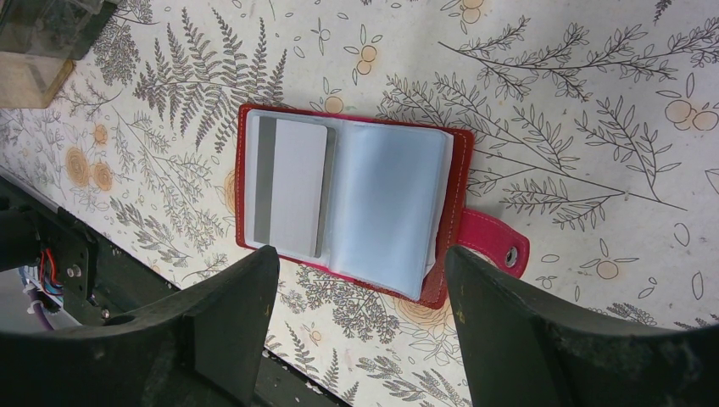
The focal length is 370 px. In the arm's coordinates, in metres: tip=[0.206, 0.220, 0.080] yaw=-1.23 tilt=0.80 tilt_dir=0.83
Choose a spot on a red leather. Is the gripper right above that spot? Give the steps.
Red leather: pixel (487, 236)
Where the gripper would land: (411, 222)
Error right in the image ~ 0.040 m
Error up in the image ~ -0.006 m
Image right, in the arm's axes = (cos(yaw), sin(yaw)) = (cos(-1.23), sin(-1.23)) = (0.334, -0.942)
Image up, in the arm's axes = (-sin(yaw), cos(yaw)) = (0.942, 0.334)
Move = error right * image right + error up * image up = 0.040 * (0.334, -0.942) + (-0.006) * (0.942, 0.334) = (0.008, -0.040) m
Target = tip + move = (0.206, 0.220) + (0.008, -0.040) = (0.214, 0.180) m
Length of the move = sqrt(0.008**2 + (-0.040)**2) = 0.041 m
Lined up (within 0.02 m)? 0.041 >= 0.02, so no
